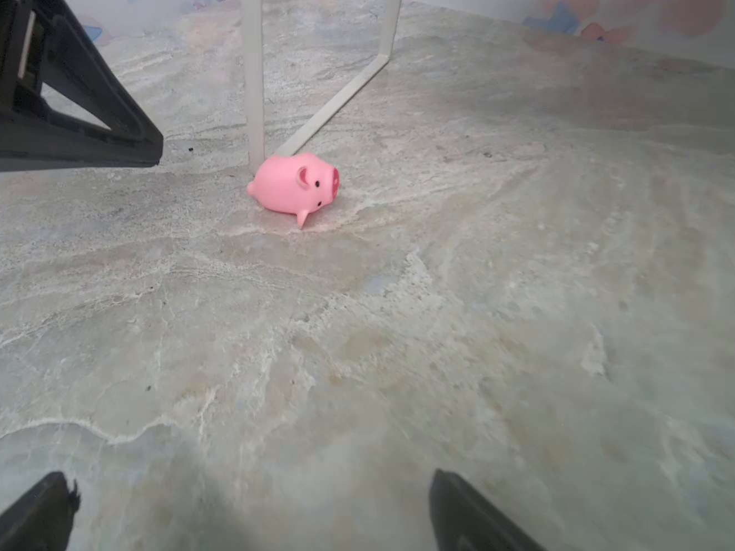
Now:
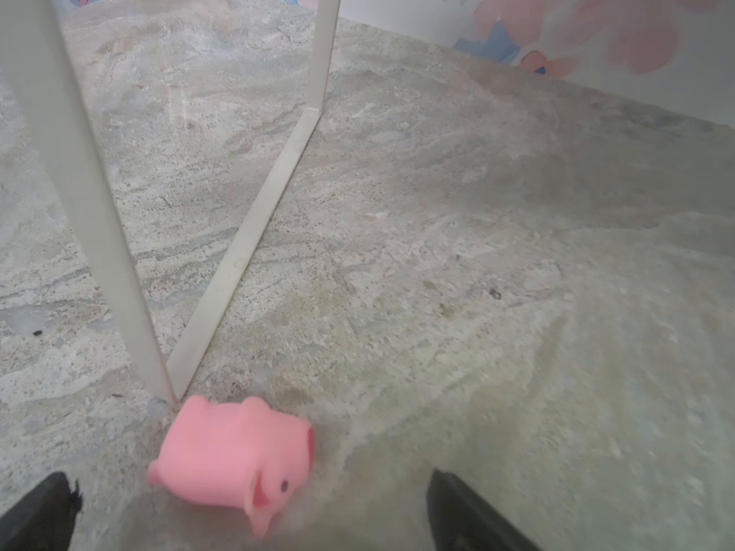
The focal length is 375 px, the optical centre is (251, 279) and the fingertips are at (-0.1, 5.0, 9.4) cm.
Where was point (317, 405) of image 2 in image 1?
[347, 189]
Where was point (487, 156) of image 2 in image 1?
[516, 87]
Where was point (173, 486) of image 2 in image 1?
[257, 194]
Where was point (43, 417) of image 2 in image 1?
[192, 180]
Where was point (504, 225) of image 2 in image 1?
[512, 123]
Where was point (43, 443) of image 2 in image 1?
[192, 188]
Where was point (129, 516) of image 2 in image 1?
[233, 216]
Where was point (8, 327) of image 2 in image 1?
[174, 146]
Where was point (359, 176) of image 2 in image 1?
[408, 94]
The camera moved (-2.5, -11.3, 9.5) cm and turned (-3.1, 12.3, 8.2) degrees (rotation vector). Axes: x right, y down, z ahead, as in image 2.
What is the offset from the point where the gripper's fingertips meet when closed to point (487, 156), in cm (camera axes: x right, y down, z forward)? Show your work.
Same point in image 1: (516, 87)
Lens distortion: small, but non-square pixels can throw off triangulation
Depth by eye ≈ 22.9 cm
Right of the camera ≈ 14.5 cm
Down from the camera ≈ -7.1 cm
From the fingertips = (right, down, depth) - fingertips = (14.5, -7.1, 22.9) - (-0.1, 5.0, 9.4) = (14.6, -12.1, 13.5) cm
Would the fingertips close on that exact spot? no
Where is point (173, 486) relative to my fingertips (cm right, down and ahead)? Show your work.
Same point in image 1: (257, 194)
Lens distortion: small, but non-square pixels can throw off triangulation
Depth by eye ≈ 11.0 cm
Right of the camera ≈ -2.3 cm
Down from the camera ≈ 5.7 cm
From the fingertips = (right, down, depth) - fingertips = (-2.3, 5.7, 11.0) - (-0.1, 5.0, 9.4) = (-2.2, 0.7, 1.6) cm
Would the fingertips close on that exact spot? maybe
